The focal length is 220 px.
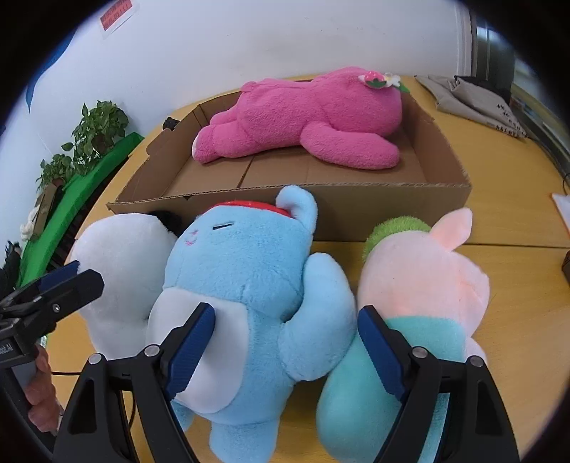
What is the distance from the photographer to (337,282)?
128 millimetres

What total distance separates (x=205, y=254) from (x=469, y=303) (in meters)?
0.162

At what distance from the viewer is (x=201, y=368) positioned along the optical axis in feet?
0.324

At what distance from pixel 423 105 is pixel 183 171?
57.7 cm

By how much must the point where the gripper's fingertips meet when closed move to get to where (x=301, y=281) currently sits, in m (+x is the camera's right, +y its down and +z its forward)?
(0.008, -0.015, 0.007)

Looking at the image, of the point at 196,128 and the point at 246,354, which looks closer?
the point at 246,354

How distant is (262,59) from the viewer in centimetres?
62.5

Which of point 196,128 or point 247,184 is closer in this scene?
point 247,184

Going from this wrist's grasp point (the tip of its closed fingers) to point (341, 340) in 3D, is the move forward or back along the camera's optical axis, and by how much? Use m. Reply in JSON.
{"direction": "back", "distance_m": 0.020}

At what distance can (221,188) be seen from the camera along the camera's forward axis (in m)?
0.316

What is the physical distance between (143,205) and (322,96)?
10.88 inches

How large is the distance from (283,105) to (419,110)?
196 millimetres

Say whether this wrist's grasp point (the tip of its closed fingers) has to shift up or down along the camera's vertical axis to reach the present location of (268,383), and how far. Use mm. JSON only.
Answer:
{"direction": "down", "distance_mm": 36}

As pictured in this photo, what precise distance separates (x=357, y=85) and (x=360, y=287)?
0.266 m

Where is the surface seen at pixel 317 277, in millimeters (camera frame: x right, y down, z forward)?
(19, 19, 131)

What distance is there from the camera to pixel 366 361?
0.306 feet

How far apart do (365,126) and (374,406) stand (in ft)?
0.995

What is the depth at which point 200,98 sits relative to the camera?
792 millimetres

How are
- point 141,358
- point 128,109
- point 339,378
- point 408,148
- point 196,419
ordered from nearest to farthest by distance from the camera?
point 141,358
point 339,378
point 196,419
point 408,148
point 128,109

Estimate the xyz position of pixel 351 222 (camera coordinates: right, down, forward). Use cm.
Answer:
(6.0, -2.2, 19.6)

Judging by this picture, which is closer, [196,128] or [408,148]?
[408,148]

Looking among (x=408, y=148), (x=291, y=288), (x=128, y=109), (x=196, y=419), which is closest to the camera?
(x=291, y=288)

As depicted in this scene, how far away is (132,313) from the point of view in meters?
0.168

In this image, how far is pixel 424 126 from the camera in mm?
220

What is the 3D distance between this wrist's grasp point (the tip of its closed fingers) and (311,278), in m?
0.022

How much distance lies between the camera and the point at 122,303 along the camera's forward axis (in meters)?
0.159

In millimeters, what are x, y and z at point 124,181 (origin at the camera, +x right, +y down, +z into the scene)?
(-468, -189, 489)
